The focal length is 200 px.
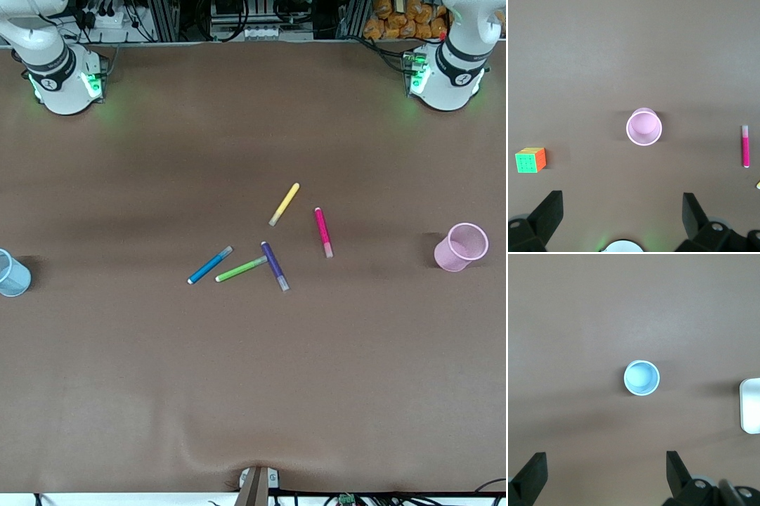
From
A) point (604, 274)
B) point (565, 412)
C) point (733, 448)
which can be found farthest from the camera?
point (733, 448)

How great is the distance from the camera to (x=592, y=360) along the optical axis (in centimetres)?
60.0

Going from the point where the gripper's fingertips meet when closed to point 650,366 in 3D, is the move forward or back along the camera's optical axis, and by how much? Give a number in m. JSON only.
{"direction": "forward", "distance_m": 0.395}

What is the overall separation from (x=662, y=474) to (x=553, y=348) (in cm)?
51.7

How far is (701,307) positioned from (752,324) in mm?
157

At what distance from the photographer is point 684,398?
0.63 metres

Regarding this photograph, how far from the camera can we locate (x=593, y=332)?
0.59 meters

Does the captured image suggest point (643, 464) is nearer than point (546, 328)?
No

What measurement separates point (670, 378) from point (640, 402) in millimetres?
117

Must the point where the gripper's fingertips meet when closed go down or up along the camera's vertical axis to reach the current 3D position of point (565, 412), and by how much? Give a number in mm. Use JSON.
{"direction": "down", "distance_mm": 39}

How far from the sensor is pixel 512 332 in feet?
1.90

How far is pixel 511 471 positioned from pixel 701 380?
66.6 cm

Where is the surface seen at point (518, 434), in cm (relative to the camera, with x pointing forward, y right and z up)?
(61.4, -36.6, -17.4)

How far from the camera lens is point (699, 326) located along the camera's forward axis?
23.82 inches

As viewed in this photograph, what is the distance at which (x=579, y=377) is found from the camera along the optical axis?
604 mm

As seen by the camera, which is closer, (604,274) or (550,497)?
(604,274)

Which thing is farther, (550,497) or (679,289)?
(550,497)

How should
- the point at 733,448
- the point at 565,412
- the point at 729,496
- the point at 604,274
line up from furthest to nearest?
1. the point at 733,448
2. the point at 565,412
3. the point at 604,274
4. the point at 729,496

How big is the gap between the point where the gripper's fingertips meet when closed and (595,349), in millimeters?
469

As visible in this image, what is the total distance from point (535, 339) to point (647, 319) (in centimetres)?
33.8

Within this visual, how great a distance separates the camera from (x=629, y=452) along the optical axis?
0.64 meters

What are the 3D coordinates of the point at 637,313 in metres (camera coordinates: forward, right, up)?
(0.592, 0.009, 0.193)

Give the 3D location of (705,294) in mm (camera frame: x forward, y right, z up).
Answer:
(595, 204, 246)

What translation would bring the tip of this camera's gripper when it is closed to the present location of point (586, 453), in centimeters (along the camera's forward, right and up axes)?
(46.9, -13.0, -17.1)

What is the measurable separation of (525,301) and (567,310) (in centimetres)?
12.8

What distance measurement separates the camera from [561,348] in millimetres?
592

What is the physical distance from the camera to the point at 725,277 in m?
0.59
